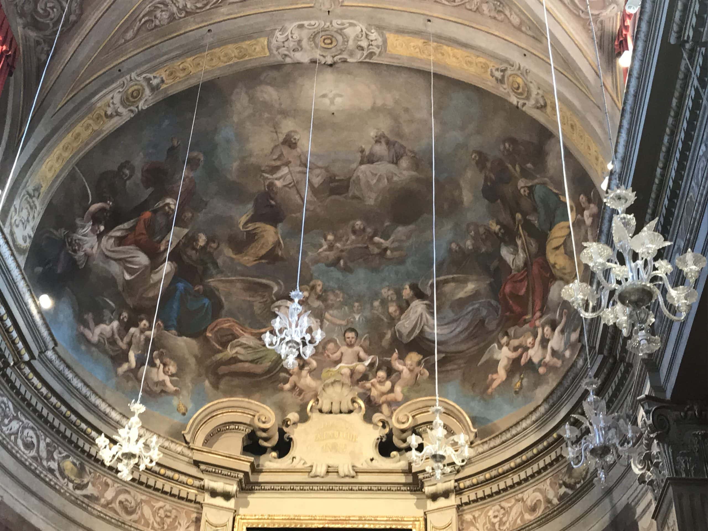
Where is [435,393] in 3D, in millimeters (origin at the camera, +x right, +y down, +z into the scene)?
(1346, 2120, 13484)

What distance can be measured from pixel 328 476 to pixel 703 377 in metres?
6.66

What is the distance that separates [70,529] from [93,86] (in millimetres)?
6112

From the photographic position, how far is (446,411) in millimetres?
12883

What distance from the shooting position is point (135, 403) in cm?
945

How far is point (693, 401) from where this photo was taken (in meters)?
7.79

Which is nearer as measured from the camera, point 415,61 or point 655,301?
point 655,301

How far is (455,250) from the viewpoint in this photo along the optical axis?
552 inches

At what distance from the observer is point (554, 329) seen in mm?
12125

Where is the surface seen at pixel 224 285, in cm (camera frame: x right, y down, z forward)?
(-225, 34, 1413)

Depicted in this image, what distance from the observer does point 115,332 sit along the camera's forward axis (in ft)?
42.0

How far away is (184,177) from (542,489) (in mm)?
7484

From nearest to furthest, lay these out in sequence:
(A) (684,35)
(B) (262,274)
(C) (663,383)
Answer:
1. (A) (684,35)
2. (C) (663,383)
3. (B) (262,274)

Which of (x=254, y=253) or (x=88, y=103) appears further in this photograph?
(x=254, y=253)

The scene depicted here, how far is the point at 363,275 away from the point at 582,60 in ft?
18.4

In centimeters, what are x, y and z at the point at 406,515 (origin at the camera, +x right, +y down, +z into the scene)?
(79, 375, 1220)

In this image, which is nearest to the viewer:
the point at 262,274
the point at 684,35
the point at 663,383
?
the point at 684,35

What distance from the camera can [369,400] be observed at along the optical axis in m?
13.7

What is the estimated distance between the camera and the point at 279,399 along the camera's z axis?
45.1 feet

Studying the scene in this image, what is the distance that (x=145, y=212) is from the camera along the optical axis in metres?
13.3

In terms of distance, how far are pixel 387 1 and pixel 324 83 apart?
1732 millimetres

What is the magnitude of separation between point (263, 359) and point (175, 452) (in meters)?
2.25

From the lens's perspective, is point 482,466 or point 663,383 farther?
point 482,466
